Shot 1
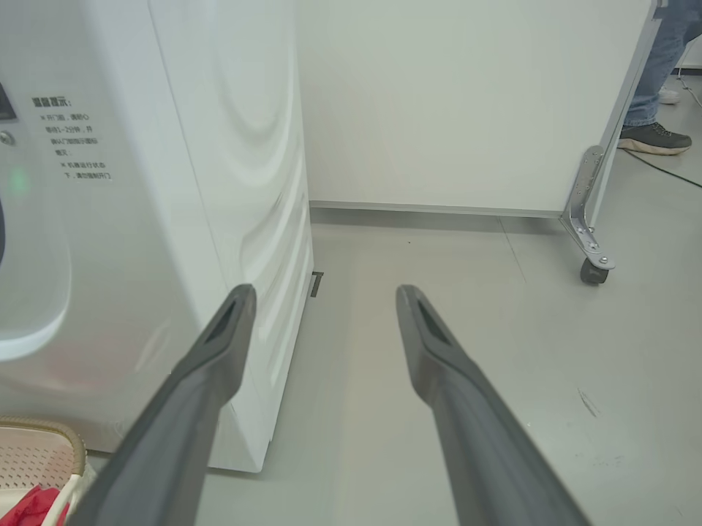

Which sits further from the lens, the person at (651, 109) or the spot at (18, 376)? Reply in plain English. The person at (651, 109) lies farther out.
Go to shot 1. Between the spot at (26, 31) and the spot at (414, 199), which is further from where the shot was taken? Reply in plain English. The spot at (414, 199) is further.
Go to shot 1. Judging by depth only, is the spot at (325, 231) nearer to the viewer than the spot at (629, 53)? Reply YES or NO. NO
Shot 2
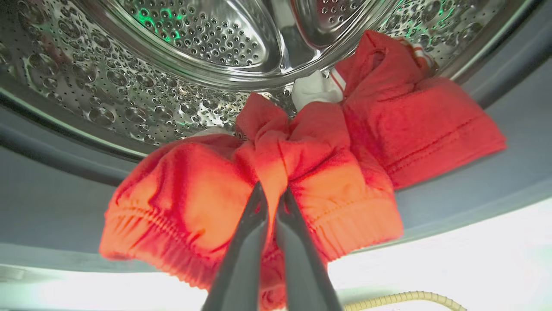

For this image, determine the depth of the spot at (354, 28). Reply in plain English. Around 33.9 centimetres.
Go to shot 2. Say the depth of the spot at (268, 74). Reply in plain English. I'd estimate 40.7 centimetres.
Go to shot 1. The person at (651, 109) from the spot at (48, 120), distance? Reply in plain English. It's about 196.9 centimetres.
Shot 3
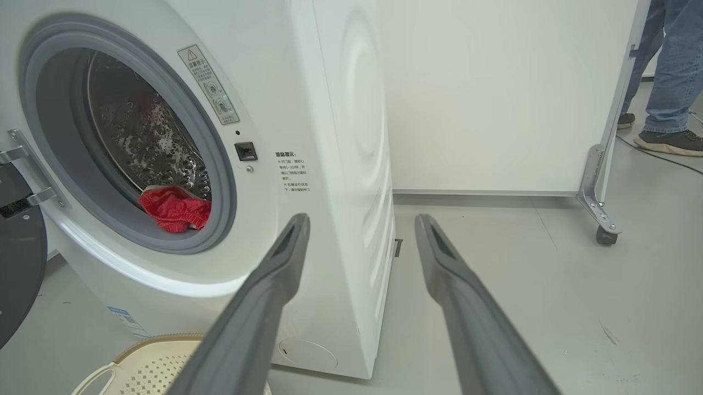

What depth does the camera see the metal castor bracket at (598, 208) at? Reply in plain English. Looks like 75.8 centimetres.
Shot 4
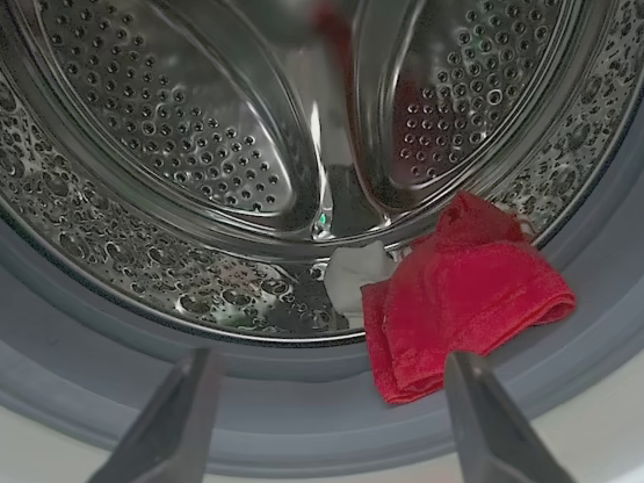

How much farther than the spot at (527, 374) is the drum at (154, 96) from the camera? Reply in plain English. It's 33.1 centimetres deeper.
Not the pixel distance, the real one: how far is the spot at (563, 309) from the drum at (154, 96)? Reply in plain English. About 43.2 centimetres, straight-line.
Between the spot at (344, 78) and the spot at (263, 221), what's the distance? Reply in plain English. Looks like 15.8 centimetres.
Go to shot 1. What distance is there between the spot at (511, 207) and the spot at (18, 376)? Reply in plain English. Close to 93.6 centimetres.
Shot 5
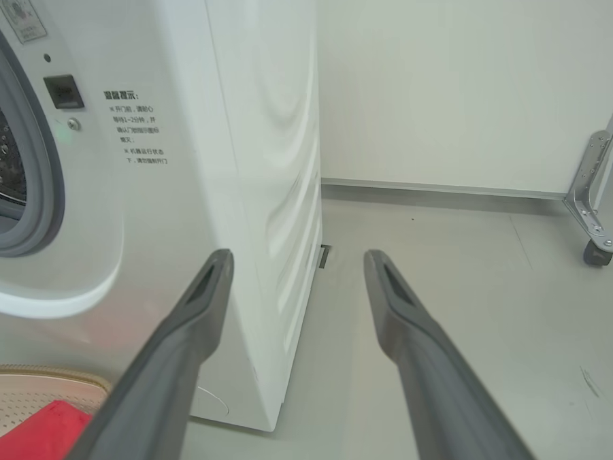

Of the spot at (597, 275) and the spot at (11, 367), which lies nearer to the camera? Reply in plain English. The spot at (11, 367) is nearer the lens.
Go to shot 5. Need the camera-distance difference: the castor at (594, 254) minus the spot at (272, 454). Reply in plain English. That's about 26.5 centimetres.
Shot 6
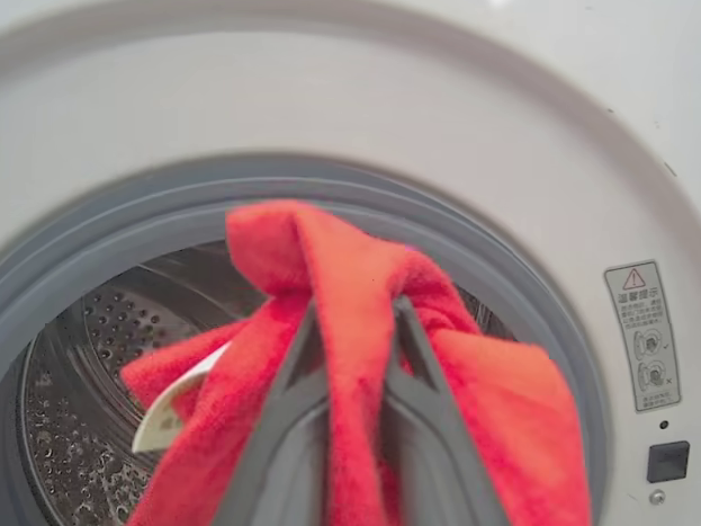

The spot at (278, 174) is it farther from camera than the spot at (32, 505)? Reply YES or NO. NO
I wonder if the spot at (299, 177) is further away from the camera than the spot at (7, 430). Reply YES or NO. NO
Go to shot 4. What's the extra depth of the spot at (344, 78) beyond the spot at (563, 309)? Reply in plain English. I'd say 32.1 centimetres.
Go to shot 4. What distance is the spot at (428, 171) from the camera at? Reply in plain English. About 56.1 centimetres.
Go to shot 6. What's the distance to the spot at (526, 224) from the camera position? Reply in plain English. The camera is 23.0 centimetres from the spot at (526, 224).
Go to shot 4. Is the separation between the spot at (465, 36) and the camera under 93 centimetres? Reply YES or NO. YES
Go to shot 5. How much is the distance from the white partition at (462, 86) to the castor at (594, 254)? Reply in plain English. Around 44.2 centimetres.
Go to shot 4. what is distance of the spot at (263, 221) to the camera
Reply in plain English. Approximately 57.8 centimetres.
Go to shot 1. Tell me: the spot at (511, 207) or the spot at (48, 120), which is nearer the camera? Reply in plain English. The spot at (48, 120) is nearer the lens.
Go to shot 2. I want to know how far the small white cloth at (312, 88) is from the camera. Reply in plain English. It's about 34.2 centimetres away.
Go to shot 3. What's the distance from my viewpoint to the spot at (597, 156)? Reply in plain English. Depth: 74.3 centimetres.
